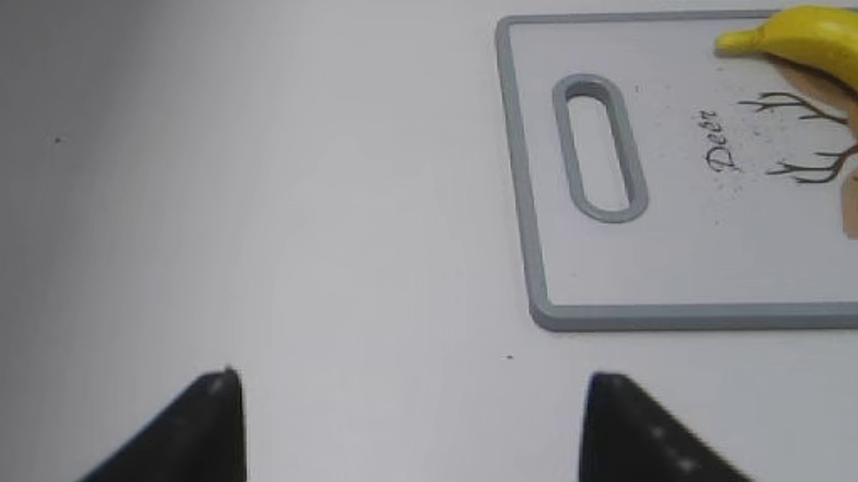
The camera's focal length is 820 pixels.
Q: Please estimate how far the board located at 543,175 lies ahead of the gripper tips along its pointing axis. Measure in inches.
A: About 12.6 in.
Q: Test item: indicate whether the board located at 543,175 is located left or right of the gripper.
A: Right, that's it.
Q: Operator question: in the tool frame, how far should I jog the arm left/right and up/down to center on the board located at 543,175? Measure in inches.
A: Move 2.9 in right and 2.4 in down.
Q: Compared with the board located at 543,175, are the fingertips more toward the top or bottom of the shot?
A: The fingertips are nearer the bottom of the shot than the board located at 543,175.
